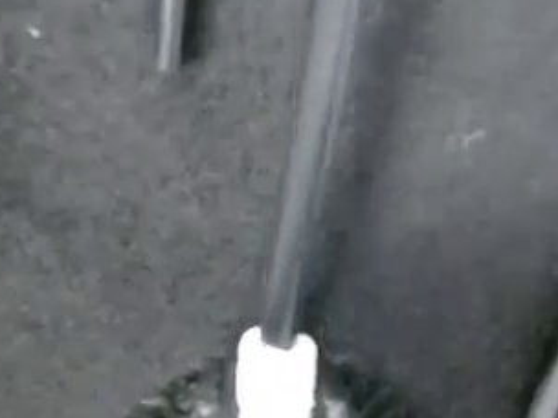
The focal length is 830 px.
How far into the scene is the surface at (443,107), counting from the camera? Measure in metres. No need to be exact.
0.10 m
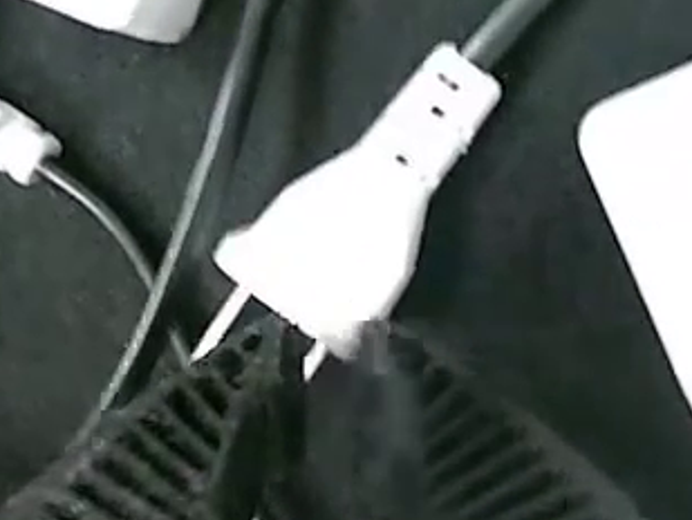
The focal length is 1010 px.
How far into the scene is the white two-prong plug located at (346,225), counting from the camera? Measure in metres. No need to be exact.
0.12 m
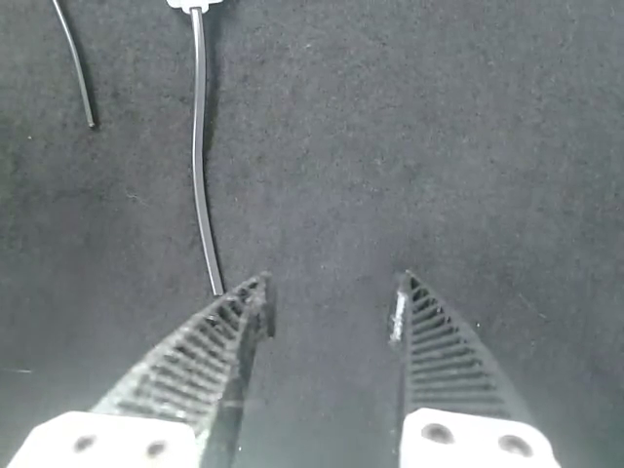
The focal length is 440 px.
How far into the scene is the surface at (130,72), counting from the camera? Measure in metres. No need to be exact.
0.20 m
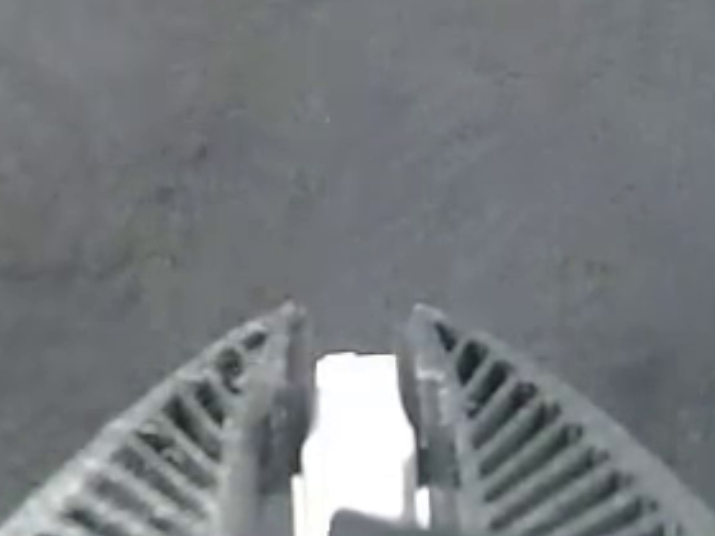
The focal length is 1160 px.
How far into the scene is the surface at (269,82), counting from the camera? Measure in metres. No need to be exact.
0.22 m
